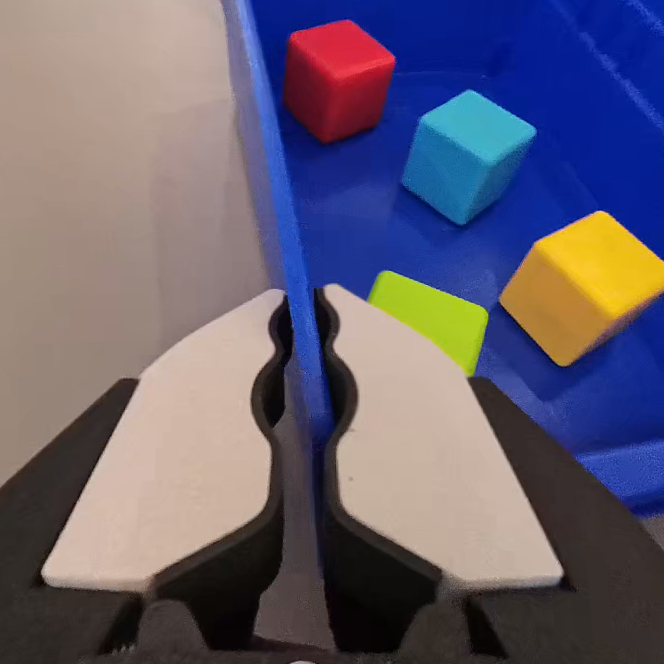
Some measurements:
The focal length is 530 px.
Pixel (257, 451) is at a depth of 7.9 cm.
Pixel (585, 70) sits 29.2 cm from the camera.
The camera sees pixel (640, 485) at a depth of 14.5 cm.
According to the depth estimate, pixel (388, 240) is 26.0 cm from the camera.
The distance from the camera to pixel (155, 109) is 30.6 cm.
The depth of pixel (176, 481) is 7.4 cm.
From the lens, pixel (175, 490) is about 7.3 cm away.
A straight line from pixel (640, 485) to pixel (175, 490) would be 12.9 cm long.
